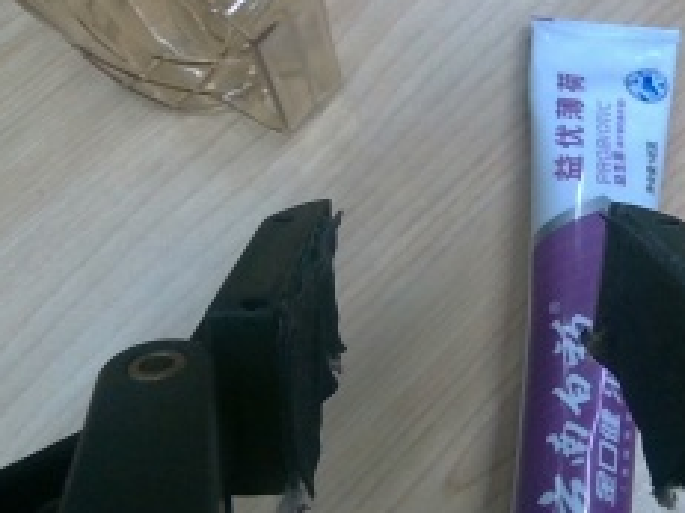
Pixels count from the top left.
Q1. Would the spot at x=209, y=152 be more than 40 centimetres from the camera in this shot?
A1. No

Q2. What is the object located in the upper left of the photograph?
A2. A transparent amber-tinted cup

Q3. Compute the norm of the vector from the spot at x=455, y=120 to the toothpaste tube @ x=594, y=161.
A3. 4.8 centimetres

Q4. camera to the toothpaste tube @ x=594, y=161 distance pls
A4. 17.2 centimetres

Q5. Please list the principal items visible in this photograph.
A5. Toothpaste tube, transparent amber cup, black gripper fingers, wood-grain surface

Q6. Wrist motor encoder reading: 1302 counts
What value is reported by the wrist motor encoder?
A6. 1302 counts

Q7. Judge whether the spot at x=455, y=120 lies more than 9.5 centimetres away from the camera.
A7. Yes

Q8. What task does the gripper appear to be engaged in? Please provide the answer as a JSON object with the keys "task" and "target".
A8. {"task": "approaching an object, possibly to pick it up", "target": "toothpaste tube"}

